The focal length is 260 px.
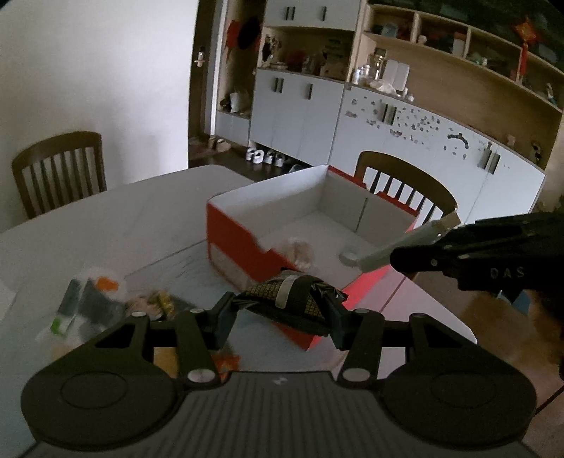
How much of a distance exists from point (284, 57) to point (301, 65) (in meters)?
0.255

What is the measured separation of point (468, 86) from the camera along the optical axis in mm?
1360

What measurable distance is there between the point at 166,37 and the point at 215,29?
1.951 m

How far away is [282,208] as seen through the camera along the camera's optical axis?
47.2 cm

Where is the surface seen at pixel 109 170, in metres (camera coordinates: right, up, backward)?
(-0.826, 0.311, -1.069)

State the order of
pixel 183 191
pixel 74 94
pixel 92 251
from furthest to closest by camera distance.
pixel 74 94, pixel 183 191, pixel 92 251

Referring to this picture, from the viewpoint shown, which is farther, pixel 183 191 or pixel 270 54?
pixel 270 54

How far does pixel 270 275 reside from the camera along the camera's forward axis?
11.55 inches

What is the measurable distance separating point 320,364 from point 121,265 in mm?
326

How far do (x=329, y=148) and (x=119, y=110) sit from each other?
164.7 centimetres

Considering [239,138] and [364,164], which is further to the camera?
[239,138]

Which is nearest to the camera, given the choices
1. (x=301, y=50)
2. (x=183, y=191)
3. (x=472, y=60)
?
(x=183, y=191)

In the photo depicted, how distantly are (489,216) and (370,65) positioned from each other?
59.39 inches

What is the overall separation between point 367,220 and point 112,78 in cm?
117.2

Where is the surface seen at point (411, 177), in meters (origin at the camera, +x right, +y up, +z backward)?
(0.497, 0.214, -0.894)

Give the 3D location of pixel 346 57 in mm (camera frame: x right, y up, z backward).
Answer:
(582, 1542, -1875)

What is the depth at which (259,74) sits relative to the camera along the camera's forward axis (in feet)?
7.410

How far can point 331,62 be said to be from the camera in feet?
6.375

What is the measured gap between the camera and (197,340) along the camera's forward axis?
0.258ft

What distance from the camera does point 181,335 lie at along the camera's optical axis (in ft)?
0.266

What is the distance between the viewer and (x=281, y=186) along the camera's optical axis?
44.1 cm

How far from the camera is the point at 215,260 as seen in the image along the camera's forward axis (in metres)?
0.381

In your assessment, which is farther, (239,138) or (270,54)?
(239,138)
